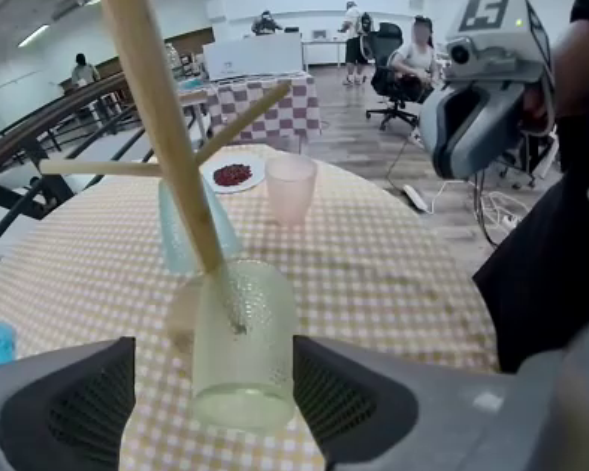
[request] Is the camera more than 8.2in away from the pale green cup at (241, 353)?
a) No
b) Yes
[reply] a) No
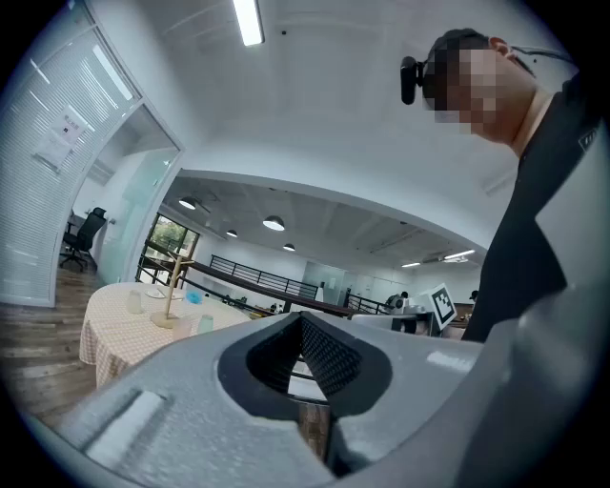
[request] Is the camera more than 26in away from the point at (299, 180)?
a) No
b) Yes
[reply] b) Yes
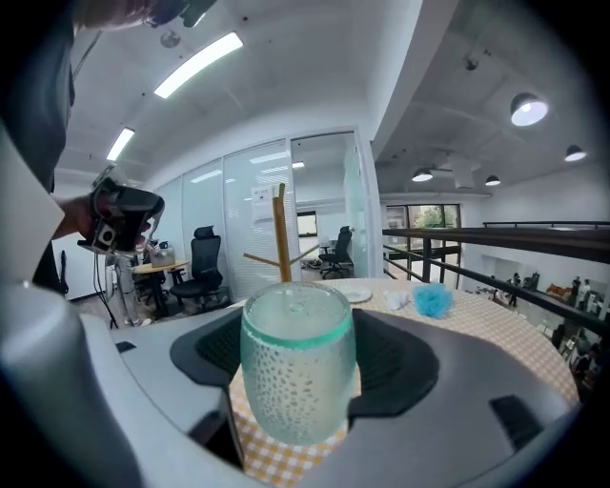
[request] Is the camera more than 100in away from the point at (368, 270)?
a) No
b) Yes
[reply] a) No
